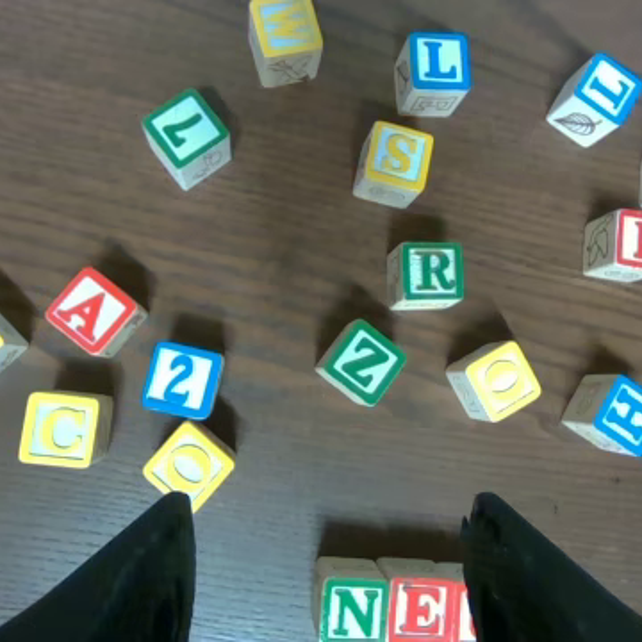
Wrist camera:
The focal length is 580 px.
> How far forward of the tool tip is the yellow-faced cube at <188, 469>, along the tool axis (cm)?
~13 cm
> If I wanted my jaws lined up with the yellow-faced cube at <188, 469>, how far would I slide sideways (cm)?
6 cm to the left
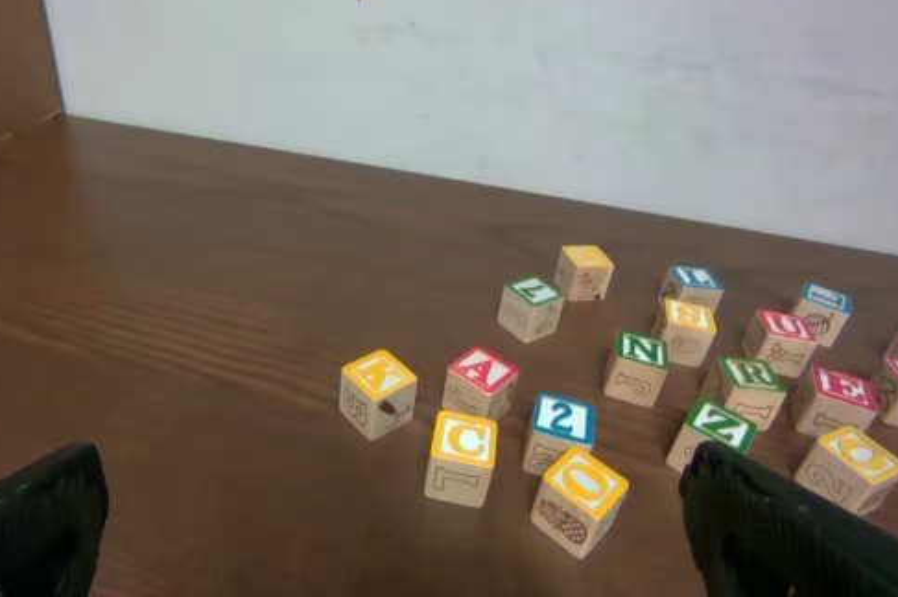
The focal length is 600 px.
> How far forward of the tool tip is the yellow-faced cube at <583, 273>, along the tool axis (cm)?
~32 cm
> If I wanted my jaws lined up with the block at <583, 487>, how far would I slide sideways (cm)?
9 cm to the right
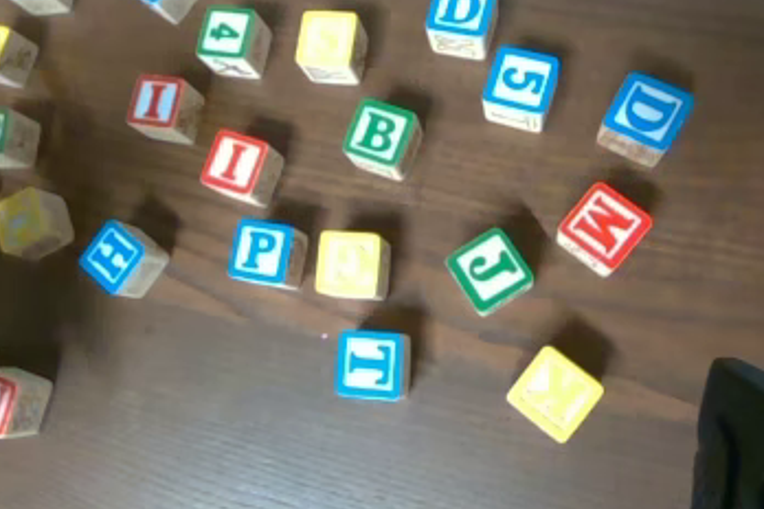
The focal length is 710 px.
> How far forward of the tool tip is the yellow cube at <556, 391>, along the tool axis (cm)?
~17 cm
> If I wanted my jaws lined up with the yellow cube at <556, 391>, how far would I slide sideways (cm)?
10 cm to the right
